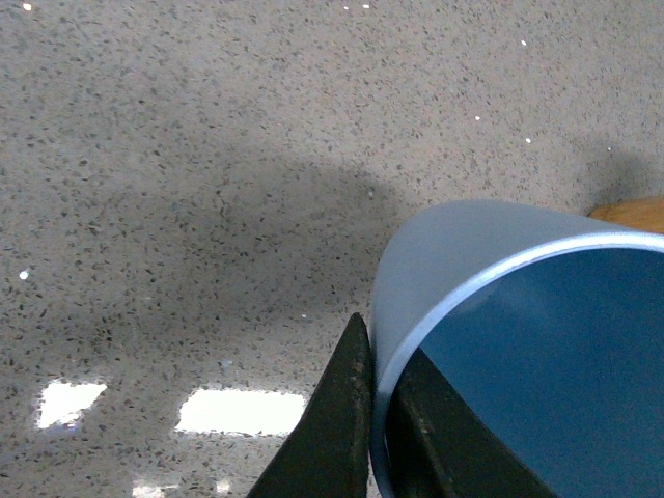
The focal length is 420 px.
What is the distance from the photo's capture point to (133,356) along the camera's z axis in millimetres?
177

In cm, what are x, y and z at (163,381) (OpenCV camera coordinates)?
(-7.4, 5.5, 18.1)

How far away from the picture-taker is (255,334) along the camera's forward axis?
199 millimetres

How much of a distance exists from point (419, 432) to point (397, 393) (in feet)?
0.03

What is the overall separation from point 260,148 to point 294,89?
0.127 feet

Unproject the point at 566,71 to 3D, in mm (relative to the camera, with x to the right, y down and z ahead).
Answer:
(179, -140, 311)

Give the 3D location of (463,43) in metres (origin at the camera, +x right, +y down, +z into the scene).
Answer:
(0.087, -0.140, 0.270)

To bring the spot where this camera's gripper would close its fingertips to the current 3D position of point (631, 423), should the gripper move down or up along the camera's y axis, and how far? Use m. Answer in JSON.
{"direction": "down", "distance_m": 0.024}

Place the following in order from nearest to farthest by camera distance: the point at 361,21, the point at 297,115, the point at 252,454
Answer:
the point at 252,454, the point at 297,115, the point at 361,21

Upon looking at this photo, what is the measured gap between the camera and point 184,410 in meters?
0.18

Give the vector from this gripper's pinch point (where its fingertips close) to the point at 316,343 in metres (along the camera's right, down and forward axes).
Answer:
(-0.016, 0.024, 0.110)

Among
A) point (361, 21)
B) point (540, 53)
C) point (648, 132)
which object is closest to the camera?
point (361, 21)

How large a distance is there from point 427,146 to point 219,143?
12.4 cm

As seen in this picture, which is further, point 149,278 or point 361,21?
point 361,21

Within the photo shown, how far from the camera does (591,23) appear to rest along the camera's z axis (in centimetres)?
32.9

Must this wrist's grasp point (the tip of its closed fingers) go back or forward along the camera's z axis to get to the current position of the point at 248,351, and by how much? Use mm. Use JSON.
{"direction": "forward", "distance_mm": 96}

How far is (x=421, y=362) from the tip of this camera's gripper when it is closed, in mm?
22

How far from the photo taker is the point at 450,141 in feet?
0.84

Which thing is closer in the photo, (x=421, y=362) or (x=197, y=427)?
(x=421, y=362)

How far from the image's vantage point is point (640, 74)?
0.35 meters

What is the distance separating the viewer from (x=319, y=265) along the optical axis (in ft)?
0.71

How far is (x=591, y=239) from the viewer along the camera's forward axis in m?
0.07

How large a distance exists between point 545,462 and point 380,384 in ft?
0.26

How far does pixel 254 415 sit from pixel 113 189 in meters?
0.12

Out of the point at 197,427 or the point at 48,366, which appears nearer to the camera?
the point at 48,366

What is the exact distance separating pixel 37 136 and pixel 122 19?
0.07 m

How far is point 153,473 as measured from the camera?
0.577 feet
